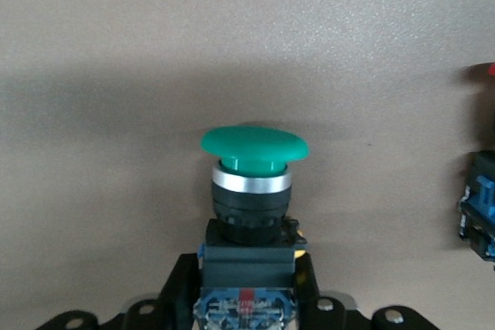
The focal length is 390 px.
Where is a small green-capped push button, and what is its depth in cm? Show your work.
Position in the image: (252, 151)
Opposite edges: (207, 151), (307, 151)
Size in the image = 307 − 207 = 100 px
Physical size ≈ 3.5 cm
Distance = focal length × physical size / size in the image = 390 × 3.5 / 100 = 13.7 cm
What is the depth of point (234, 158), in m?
0.132
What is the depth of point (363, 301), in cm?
17.1
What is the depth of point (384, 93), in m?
0.155
